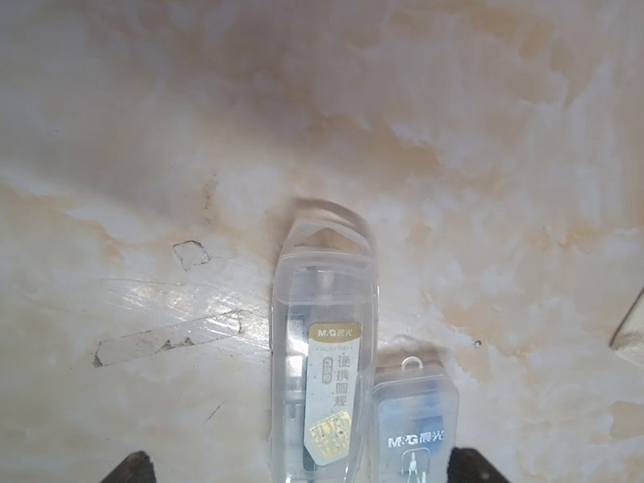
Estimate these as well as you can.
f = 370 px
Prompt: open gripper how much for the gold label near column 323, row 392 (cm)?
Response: 2.2cm.

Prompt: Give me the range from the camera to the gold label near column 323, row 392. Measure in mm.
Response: 162mm.

